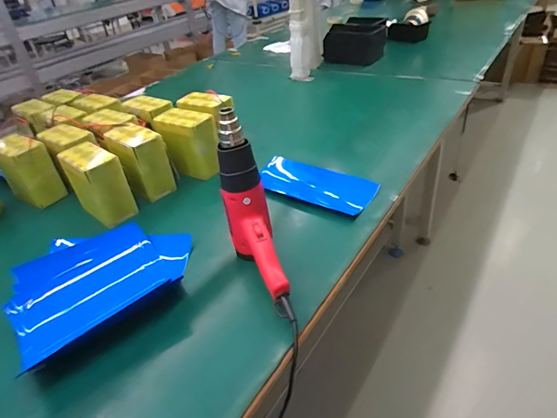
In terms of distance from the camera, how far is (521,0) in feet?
7.14

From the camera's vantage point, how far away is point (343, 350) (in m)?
1.28

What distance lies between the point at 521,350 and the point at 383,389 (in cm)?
42.1

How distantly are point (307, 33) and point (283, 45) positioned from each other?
0.46 metres

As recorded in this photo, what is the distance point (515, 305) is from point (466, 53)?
4.011 feet

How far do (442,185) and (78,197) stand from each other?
1.73m

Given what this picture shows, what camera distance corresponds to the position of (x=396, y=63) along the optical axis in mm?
1694

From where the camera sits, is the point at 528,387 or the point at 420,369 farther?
the point at 420,369

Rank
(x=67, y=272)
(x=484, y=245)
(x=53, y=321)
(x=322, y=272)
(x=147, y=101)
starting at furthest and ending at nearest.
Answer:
(x=484, y=245) → (x=147, y=101) → (x=322, y=272) → (x=67, y=272) → (x=53, y=321)

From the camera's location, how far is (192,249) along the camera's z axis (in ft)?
2.38

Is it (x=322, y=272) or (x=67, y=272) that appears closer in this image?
(x=67, y=272)

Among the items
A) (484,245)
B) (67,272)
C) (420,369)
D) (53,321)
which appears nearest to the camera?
(53,321)

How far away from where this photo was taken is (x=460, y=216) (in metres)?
1.76

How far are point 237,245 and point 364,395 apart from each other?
0.81 meters

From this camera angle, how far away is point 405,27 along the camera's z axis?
1671 millimetres

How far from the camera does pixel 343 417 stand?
1.14 meters

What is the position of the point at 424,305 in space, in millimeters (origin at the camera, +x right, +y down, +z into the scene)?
(561, 374, 1475)

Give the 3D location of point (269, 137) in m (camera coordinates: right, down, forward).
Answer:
(-0.035, -0.291, 1.565)

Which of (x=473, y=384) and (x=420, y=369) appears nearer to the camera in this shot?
(x=473, y=384)

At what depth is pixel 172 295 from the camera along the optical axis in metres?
0.62

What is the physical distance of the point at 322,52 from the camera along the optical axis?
58.39 inches

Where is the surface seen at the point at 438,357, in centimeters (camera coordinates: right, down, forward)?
(54.6, 50.5, 130.5)

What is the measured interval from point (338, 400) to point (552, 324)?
2.243ft
